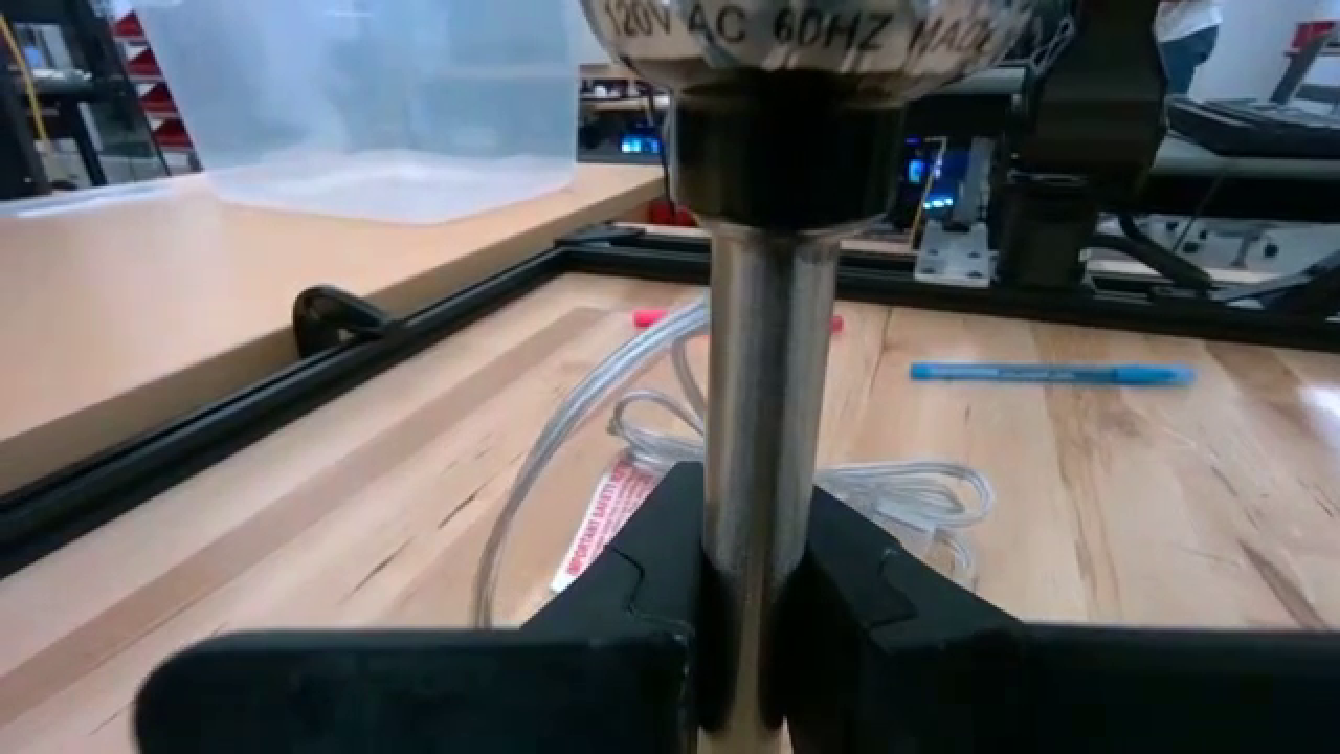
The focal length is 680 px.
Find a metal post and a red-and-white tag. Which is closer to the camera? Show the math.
Metal post: at (775, 269), depth ≈ 6.2 cm
Red-and-white tag: at (624, 484), depth ≈ 28.3 cm
Depths: 6.2 < 28.3
Closer to the camera: metal post
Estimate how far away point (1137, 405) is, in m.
0.352
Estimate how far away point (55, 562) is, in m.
0.256
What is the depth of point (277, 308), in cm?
44.2
